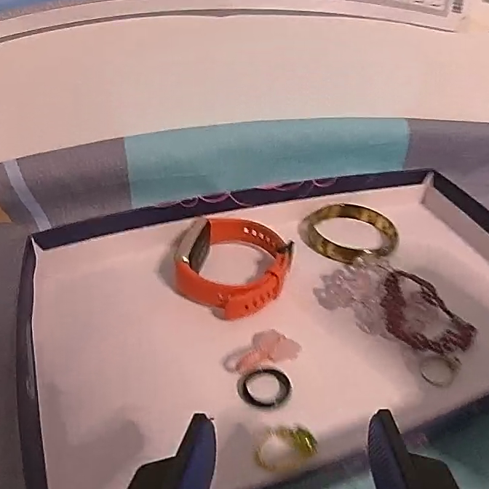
Input: open gripper how much for the orange watch? A rough figure will do.
Output: Approx. 6 cm.
Input: How far does the orange watch lie from the point of view of this shot? A rough figure will do.
Output: Approx. 22 cm.
